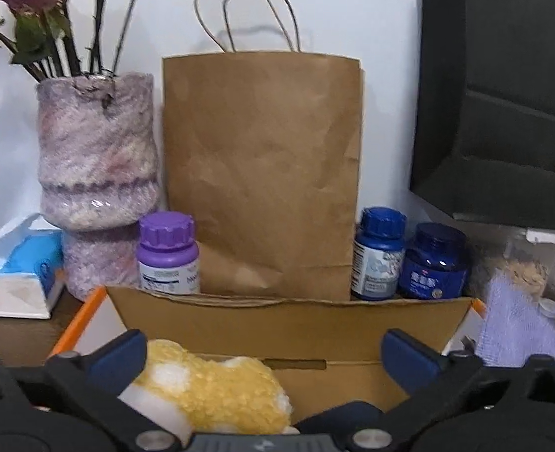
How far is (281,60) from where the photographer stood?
32.5 cm

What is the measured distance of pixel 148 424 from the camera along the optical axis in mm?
62

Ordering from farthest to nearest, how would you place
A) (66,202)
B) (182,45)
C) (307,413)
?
1. (182,45)
2. (66,202)
3. (307,413)

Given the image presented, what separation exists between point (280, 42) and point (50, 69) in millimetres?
247

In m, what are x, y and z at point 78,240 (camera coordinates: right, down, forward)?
(-0.200, 0.013, 0.337)

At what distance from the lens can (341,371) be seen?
11.84 inches

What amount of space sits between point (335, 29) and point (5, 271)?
1.443 feet

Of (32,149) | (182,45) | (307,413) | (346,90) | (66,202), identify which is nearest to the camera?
(307,413)

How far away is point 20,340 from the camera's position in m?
0.286

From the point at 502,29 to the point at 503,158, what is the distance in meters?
0.132

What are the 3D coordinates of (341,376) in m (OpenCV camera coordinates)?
(0.055, 0.127, 0.295)

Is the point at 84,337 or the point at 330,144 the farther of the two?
the point at 330,144

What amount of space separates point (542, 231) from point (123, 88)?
45.4 cm

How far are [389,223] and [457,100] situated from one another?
153mm

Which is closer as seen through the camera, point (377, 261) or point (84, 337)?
point (84, 337)

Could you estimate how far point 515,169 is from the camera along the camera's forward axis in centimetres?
31.8

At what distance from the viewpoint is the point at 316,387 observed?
282mm

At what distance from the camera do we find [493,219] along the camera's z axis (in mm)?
333

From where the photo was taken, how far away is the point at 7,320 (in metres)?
0.309

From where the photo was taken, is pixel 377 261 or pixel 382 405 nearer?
pixel 382 405

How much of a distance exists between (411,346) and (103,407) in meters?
0.095

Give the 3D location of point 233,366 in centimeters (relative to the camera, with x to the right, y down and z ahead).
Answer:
(-2.4, 7.8, 19.6)

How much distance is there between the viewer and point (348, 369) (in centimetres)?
30.3
